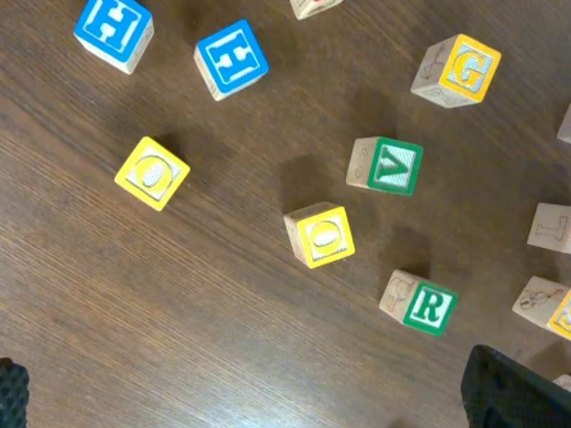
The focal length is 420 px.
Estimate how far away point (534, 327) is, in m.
0.313
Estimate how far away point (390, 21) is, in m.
0.261
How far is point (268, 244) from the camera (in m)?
0.275
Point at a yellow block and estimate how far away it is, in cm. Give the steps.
Pixel: (152, 172)
Edge pixels: (128, 157), (175, 191)
Span in pixels = sqrt((175 - 128)^2 + (191 - 157)^2) = 58 px
Physical span: about 3.1 cm
Depth = focal length * physical span / span in pixels = 420 * 3.1 / 58 = 22.4 cm
